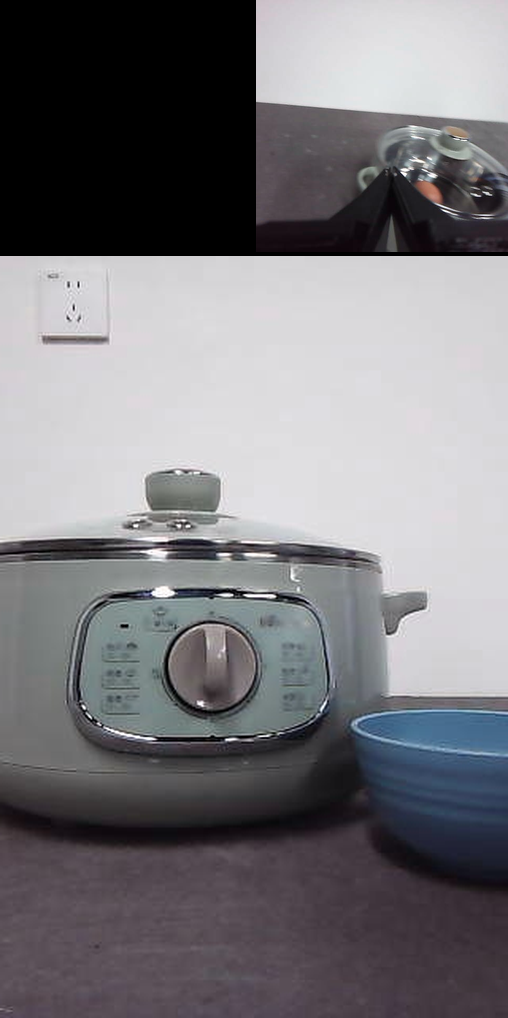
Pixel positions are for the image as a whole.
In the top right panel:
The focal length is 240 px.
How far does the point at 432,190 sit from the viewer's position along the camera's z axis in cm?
41.2

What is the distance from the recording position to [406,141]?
46.0cm

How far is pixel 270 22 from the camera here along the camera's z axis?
678mm

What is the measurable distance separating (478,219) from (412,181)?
0.586ft

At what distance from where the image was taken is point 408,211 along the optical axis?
0.274 ft

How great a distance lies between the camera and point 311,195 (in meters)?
0.459

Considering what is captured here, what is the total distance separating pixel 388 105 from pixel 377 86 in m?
0.092

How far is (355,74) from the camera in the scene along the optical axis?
818 mm

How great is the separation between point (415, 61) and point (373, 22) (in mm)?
200

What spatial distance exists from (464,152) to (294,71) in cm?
59.9

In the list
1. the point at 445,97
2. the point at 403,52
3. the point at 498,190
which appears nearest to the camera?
the point at 498,190

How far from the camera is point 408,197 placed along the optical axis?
0.094 meters

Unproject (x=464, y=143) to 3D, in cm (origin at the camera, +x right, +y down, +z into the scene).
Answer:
(12.7, 2.6, 36.4)

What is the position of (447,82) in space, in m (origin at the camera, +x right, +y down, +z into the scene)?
(0.259, -0.170, 0.928)

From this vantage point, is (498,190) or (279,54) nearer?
(498,190)

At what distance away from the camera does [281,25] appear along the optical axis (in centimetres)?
68.8

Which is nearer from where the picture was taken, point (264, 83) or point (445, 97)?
point (264, 83)
